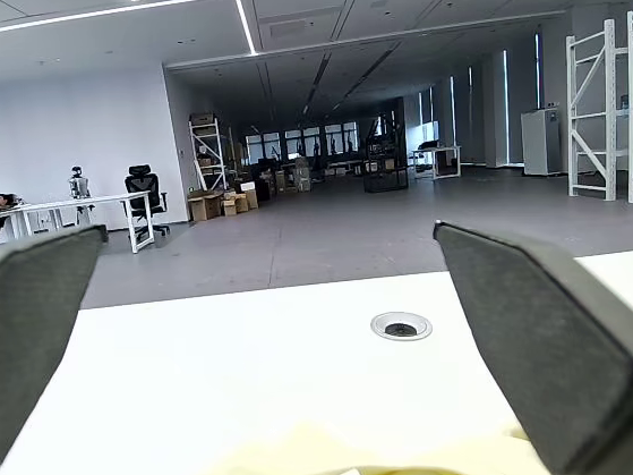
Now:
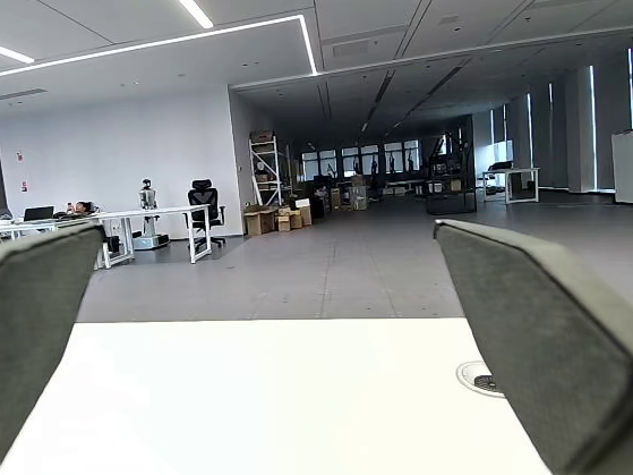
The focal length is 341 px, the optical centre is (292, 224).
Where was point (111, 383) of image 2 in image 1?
hidden
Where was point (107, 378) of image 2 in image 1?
hidden
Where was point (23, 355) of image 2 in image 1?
on the gripper
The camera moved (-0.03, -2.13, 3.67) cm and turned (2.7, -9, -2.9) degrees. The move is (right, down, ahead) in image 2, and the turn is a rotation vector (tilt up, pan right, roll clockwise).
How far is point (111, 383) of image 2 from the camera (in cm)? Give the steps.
Match in image 1: hidden, so can't triangulate
Depth ≈ 40.9 cm
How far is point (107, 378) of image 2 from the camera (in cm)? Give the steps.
Match in image 1: hidden, so can't triangulate
Depth ≈ 42.1 cm
